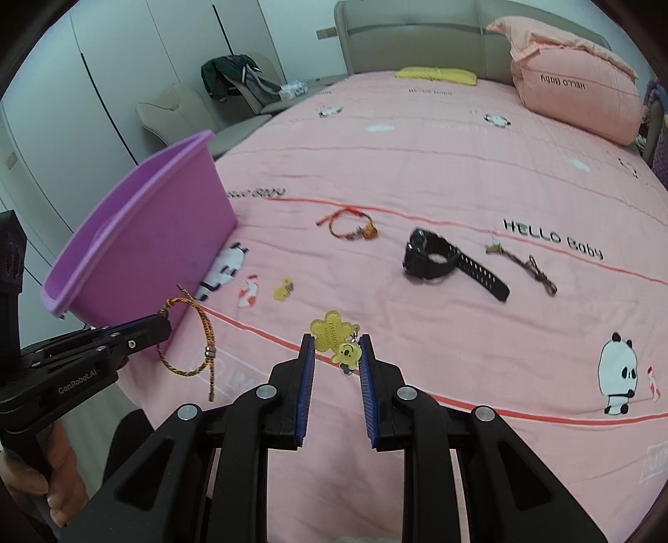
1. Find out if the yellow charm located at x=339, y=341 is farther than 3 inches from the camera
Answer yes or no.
yes
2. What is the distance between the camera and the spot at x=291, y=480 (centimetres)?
about 18.6 centimetres
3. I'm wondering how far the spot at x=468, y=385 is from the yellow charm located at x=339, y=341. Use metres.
about 0.162 metres
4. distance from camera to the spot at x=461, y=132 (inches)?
about 20.9 inches
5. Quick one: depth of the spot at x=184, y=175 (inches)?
about 11.6 inches
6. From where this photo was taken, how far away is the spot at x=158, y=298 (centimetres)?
about 29.0 centimetres
